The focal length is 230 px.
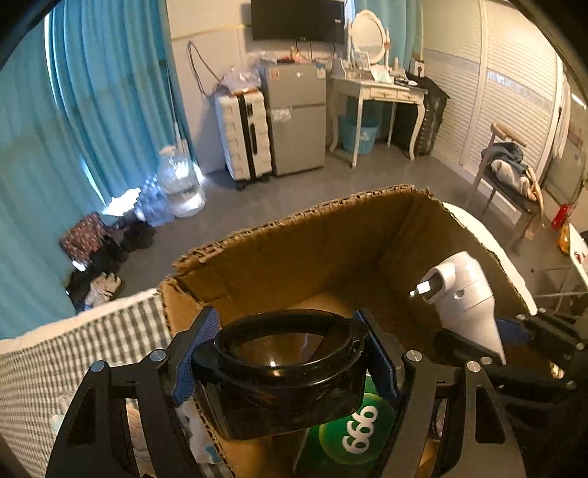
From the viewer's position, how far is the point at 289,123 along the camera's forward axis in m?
1.266

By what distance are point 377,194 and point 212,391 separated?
0.573 ft

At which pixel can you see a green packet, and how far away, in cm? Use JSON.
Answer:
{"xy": [353, 434], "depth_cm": 11.8}

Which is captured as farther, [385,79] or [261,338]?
[385,79]

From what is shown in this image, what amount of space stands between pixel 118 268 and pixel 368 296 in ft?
4.425

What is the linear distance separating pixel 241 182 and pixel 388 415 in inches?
59.86

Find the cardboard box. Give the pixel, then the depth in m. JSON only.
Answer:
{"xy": [294, 239], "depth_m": 0.166}

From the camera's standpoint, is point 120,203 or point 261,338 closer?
point 261,338

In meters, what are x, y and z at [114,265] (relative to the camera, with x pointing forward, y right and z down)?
(1.047, -1.003, 0.078)

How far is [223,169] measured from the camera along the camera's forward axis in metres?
1.697

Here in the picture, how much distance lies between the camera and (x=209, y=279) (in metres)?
0.155

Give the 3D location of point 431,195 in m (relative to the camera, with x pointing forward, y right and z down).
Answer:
(0.168, 0.132, -0.051)

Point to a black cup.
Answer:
[283,364]

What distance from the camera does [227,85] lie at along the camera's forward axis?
1.041 m

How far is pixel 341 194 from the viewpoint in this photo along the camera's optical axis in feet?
4.620

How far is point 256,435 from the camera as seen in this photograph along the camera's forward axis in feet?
0.245

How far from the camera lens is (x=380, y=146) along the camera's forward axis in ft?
6.237

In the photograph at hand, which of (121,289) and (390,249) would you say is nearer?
(390,249)

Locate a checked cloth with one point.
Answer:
(74, 338)

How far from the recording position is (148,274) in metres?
1.045

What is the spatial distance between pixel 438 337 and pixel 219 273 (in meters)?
0.161
